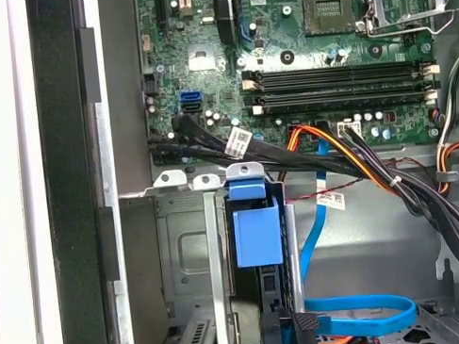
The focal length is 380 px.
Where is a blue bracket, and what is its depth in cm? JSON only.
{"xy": [257, 226], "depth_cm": 17.3}
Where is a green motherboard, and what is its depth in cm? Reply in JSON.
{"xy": [299, 8], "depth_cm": 31.4}
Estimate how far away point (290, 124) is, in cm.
29.3
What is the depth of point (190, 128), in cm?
25.7
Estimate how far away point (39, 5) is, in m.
0.152
